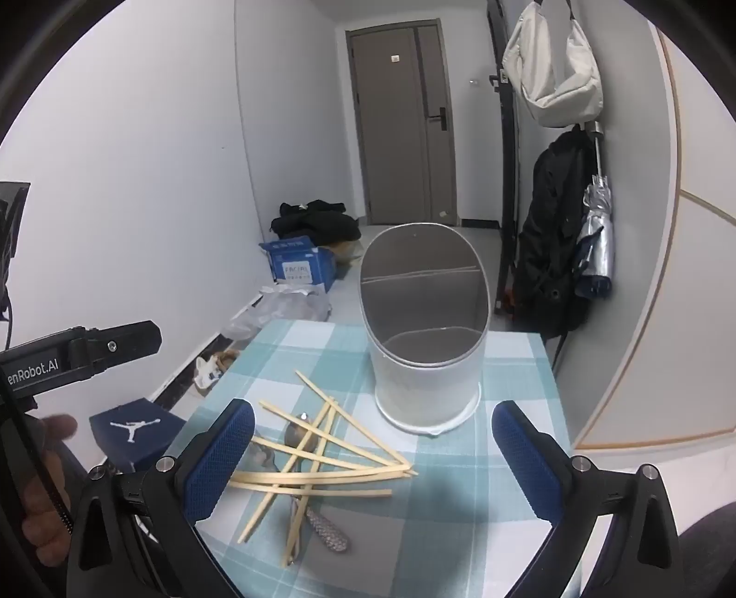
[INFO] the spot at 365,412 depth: 30cm
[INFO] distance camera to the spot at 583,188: 39cm
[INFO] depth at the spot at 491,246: 192cm
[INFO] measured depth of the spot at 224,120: 99cm
